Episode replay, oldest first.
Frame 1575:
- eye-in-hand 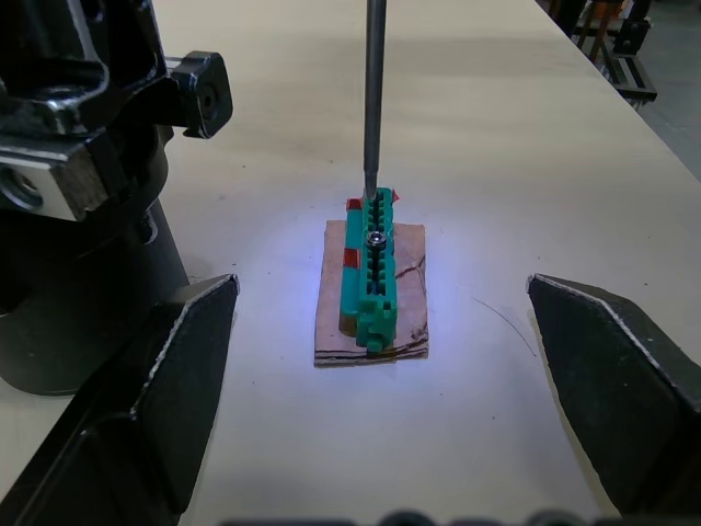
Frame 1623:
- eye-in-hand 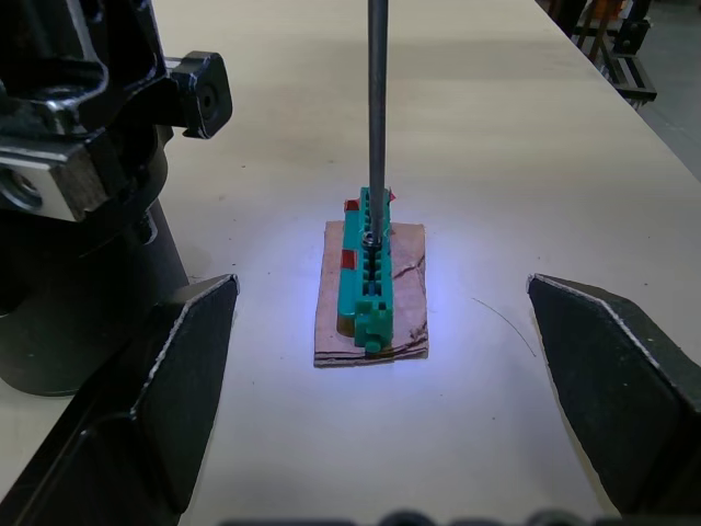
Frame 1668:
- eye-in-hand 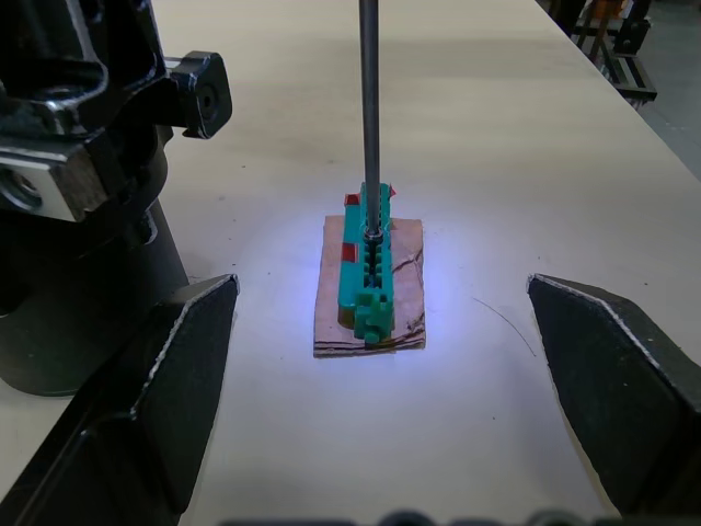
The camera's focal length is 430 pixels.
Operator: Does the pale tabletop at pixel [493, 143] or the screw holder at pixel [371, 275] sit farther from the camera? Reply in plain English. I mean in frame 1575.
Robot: When the pale tabletop at pixel [493, 143] and the screw holder at pixel [371, 275] are compared by camera distance, the farther is the pale tabletop.
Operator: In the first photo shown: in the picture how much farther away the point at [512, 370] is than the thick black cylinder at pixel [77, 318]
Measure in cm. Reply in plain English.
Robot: Behind the thick black cylinder at pixel [77, 318], at a greater camera distance, sits the point at [512, 370], by 2.0 centimetres.
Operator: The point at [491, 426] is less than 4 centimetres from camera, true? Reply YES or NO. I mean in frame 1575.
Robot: NO.
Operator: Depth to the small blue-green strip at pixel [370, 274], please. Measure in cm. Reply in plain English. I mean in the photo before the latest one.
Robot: The depth of the small blue-green strip at pixel [370, 274] is 10.5 centimetres.
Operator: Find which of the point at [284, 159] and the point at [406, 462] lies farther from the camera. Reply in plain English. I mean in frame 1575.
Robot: Given the point at [284, 159] and the point at [406, 462], the farther one from the lens is the point at [284, 159].
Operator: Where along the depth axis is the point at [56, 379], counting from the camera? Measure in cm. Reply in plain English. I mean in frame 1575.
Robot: The camera depth at the point at [56, 379] is 8.9 centimetres.
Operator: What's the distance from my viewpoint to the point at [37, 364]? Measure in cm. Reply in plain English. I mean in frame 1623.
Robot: The point at [37, 364] is at a depth of 8.5 centimetres.
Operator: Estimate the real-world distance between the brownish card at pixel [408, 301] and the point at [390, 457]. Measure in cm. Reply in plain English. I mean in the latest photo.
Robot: In the real scene, the brownish card at pixel [408, 301] and the point at [390, 457] are separated by 3.9 centimetres, point to point.
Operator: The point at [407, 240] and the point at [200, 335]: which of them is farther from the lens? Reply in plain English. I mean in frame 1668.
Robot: Of the pair the point at [407, 240] and the point at [200, 335], the one farther out is the point at [407, 240].
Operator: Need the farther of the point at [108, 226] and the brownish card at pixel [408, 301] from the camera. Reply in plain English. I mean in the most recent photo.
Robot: From the camera's viewpoint, the farther of the point at [108, 226] and the brownish card at pixel [408, 301] is the brownish card at pixel [408, 301].
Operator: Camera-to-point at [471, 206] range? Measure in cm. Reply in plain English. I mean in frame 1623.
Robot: The z-distance from the camera to the point at [471, 206] is 14.4 centimetres.
